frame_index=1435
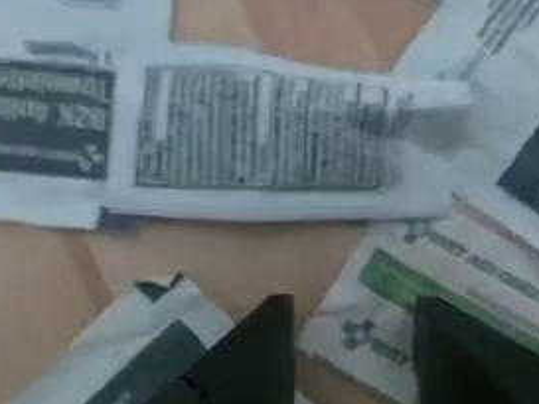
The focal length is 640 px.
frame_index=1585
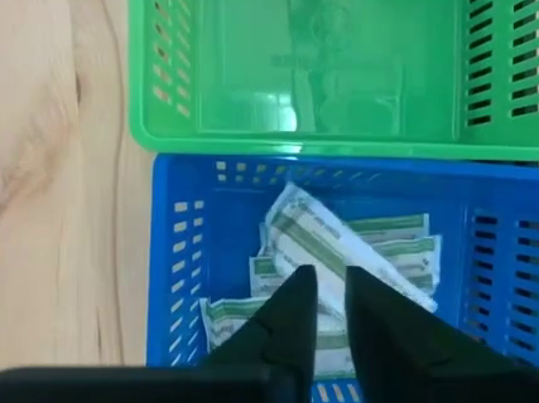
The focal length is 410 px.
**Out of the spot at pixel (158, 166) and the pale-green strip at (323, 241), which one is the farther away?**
pale-green strip at (323, 241)

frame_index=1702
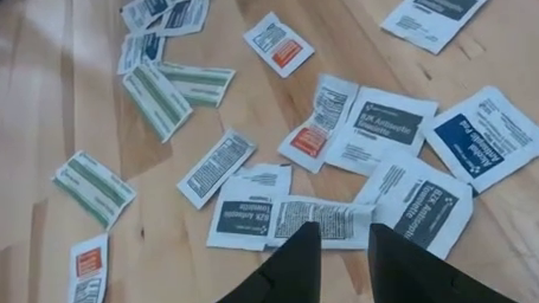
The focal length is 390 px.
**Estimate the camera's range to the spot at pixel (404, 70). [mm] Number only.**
241

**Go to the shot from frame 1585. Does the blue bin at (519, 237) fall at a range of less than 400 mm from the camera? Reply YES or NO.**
YES

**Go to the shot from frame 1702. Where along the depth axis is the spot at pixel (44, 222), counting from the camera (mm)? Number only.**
317

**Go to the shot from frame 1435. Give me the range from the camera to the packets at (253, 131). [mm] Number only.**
113

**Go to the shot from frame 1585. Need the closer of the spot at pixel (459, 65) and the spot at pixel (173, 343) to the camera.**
spot at pixel (173, 343)

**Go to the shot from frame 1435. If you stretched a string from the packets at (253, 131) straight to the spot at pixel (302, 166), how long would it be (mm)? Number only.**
11

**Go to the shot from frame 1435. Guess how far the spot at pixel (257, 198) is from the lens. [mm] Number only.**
111

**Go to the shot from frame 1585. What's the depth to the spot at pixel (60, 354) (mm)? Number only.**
184

